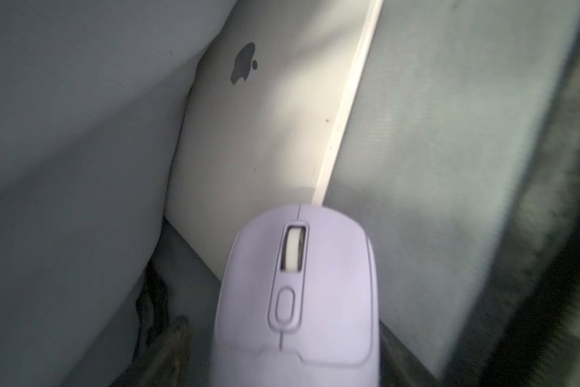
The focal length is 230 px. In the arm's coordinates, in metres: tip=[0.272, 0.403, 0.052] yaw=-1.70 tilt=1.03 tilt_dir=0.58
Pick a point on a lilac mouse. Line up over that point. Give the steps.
Lilac mouse: at (300, 309)
Going straight down, the gripper lands at: (273, 333)
Error right in the picture ≈ 0.025 m
Error up in the picture ≈ 0.013 m
Picture right, in the arm's axes = (cos(yaw), sin(yaw)) = (cos(-1.70), sin(-1.70)) = (-0.129, -0.992)
Picture up, in the arm's axes = (-sin(yaw), cos(yaw)) = (0.992, -0.129)
Move = error right · picture right + error up · picture up = 0.025 · (-0.129, -0.992) + 0.013 · (0.992, -0.129) = (0.010, -0.026) m
Target = tip + move = (0.272, 0.403) + (0.010, -0.026) = (0.282, 0.377) m
Length of the move = √(0.010² + (-0.026)²) = 0.028 m
Lined up before the move (within 0.02 m)? 0.028 ≥ 0.02, so no
